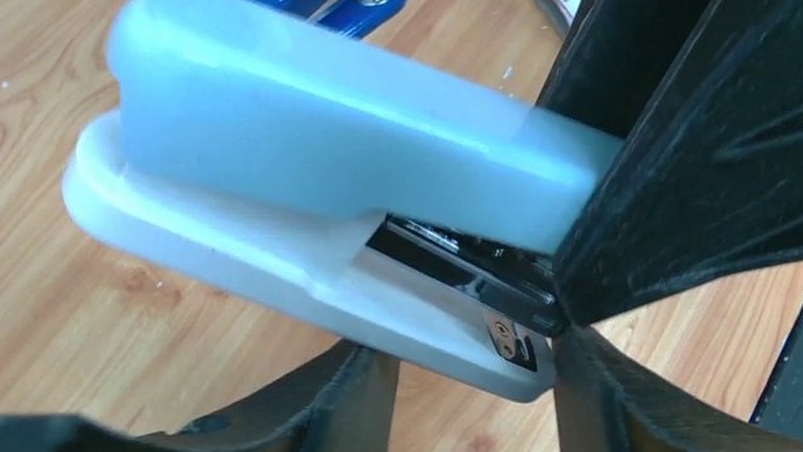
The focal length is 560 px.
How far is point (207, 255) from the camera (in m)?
0.086
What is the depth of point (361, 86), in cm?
7.9
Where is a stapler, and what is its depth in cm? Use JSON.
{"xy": [307, 170], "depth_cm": 8.2}
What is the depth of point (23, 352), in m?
0.237
